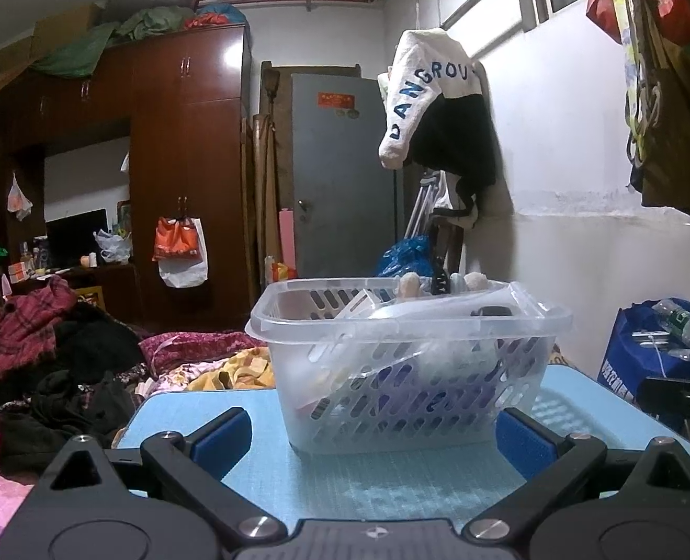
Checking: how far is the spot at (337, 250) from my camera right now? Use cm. Roughly 278.0 cm
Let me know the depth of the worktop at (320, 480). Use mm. Roughly 288 mm
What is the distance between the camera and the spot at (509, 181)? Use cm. Roughly 130.2 cm
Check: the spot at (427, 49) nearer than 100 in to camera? Yes
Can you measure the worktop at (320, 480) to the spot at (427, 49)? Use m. Roughly 1.473 m
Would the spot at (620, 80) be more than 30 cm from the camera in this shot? Yes
